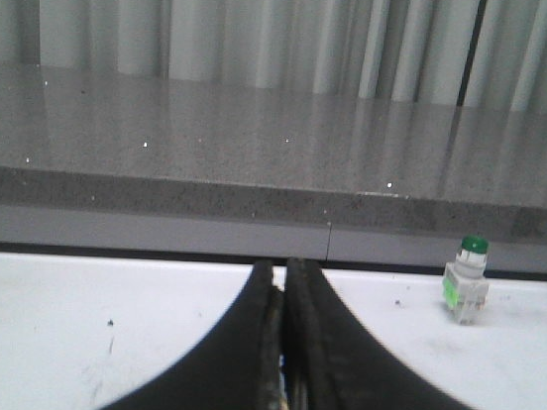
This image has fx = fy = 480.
Work out how far point [87, 65] is from the camera's viewpoint.
A. 109.8 cm
B. 194.1 cm
C. 62.1 cm
Answer: A
How far is point [378, 403] away from point [274, 316]?
A. 1.3 cm
B. 2.3 cm
C. 7.1 cm
D. 4.0 cm
Answer: D
Which is closer: point [442, 329], point [378, 403]?
A. point [442, 329]
B. point [378, 403]
Answer: B
Where along the depth axis is point [274, 316], counting from the camera?
A. 10.2 cm
B. 5.8 cm
Answer: A
Which is closest to the camera between point [519, 315] and point [94, 336]?
A. point [94, 336]
B. point [519, 315]
Answer: A
